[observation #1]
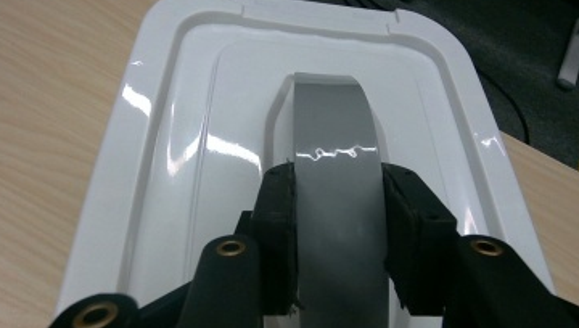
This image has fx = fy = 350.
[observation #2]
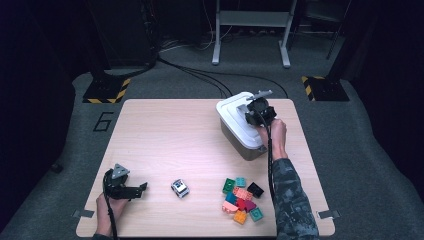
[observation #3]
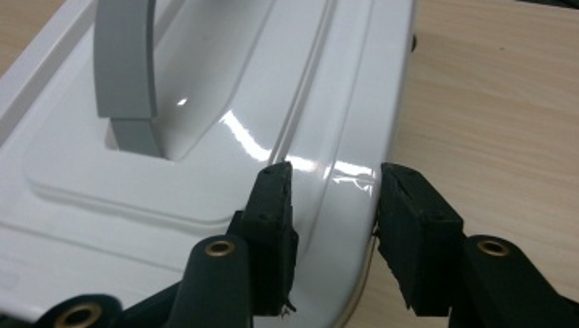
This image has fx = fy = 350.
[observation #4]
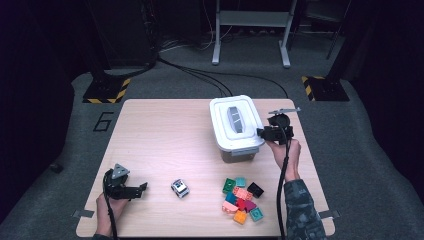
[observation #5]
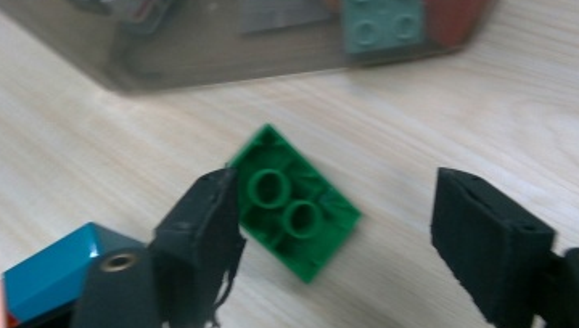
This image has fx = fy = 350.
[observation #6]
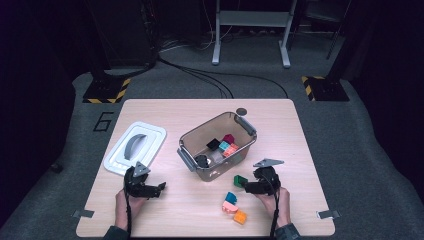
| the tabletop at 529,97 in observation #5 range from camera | 14.2 centimeters |
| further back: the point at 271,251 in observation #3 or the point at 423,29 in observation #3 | the point at 423,29 in observation #3 |
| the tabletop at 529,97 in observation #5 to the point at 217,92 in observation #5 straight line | 14.0 centimeters |
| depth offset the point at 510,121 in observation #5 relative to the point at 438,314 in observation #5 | 2.5 centimeters |
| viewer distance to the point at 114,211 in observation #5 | 15.5 centimeters |
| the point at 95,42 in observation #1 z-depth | 32.4 centimeters |
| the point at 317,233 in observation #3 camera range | 10.2 centimeters |
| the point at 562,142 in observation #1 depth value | 122.1 centimeters |
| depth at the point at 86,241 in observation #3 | 13.9 centimeters |
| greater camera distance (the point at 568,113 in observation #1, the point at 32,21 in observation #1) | the point at 568,113 in observation #1 |
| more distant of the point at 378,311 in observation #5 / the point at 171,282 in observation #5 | the point at 378,311 in observation #5 |
